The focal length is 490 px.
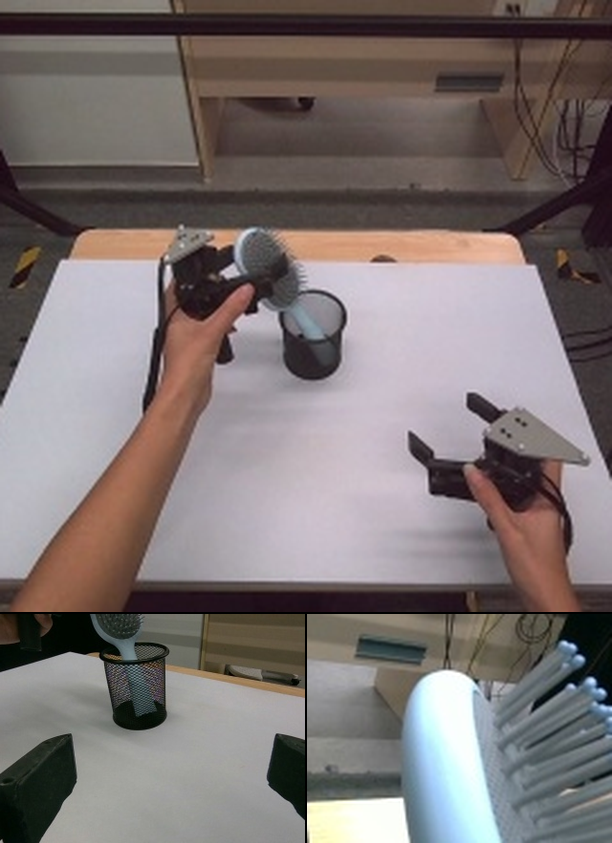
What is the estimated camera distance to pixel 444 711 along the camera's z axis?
76 mm

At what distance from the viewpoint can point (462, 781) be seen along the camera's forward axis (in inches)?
2.70

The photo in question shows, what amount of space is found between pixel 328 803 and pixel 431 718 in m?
0.334

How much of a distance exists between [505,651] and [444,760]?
5.157 ft

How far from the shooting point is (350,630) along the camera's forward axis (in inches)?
53.54

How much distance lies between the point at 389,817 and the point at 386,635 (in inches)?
42.35

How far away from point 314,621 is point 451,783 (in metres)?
1.322

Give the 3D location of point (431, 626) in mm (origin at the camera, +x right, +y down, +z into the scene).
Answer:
(-79, -290, 1451)

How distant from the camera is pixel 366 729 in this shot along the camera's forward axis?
5.783ft

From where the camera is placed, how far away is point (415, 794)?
0.070 metres

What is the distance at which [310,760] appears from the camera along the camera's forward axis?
1486 millimetres

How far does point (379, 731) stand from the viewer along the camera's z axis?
1.772m

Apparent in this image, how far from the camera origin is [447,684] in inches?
3.25

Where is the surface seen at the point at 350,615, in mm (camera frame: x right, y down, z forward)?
(-285, -294, 1335)

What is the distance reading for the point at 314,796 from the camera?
4.424 ft

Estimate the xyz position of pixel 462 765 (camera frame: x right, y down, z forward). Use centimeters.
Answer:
(0.1, 0.5, 7.0)
